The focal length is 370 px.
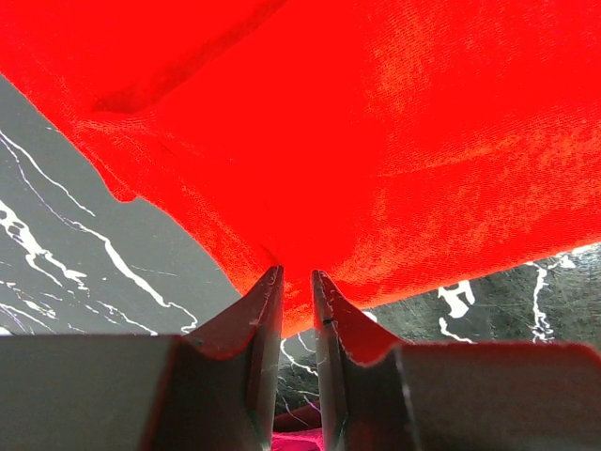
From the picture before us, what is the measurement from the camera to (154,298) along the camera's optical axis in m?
0.20

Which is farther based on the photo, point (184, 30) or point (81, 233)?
point (81, 233)

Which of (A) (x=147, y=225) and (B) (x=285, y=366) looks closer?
(A) (x=147, y=225)

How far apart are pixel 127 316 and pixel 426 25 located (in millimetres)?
208

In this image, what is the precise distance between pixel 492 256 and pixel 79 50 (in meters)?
0.15

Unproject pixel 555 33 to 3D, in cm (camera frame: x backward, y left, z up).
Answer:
(-9.3, -6.5, 5.0)

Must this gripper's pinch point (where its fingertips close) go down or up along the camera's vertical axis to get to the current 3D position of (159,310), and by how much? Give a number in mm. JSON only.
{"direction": "down", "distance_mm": 26}

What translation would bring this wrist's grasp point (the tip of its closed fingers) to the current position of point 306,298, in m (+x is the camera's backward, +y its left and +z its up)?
(-0.017, -0.004, -0.012)

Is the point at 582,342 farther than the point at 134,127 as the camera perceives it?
Yes

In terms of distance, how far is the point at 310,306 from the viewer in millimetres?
168

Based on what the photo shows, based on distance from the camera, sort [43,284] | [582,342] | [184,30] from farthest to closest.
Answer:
[43,284] > [582,342] > [184,30]

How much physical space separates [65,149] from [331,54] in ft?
0.37

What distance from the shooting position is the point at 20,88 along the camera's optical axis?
0.394 feet

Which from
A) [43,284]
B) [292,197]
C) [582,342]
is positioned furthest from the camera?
[43,284]

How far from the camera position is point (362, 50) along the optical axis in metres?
0.10

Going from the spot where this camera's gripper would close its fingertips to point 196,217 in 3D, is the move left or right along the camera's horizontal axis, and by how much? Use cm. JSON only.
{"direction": "left", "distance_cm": 4.0}

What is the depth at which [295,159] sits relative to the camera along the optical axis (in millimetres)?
123

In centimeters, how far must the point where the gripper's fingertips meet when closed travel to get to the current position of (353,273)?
2.3

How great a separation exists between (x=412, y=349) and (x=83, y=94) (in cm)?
13.2

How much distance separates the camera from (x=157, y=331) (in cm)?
21.9

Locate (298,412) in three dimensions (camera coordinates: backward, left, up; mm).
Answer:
(-253, 3, -127)

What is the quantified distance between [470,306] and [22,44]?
0.621ft

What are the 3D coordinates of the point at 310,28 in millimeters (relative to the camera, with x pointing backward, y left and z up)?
(-99, -2, 54)

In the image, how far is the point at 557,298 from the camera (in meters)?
0.15

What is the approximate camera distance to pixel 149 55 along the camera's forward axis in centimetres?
11.1

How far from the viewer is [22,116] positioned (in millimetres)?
138
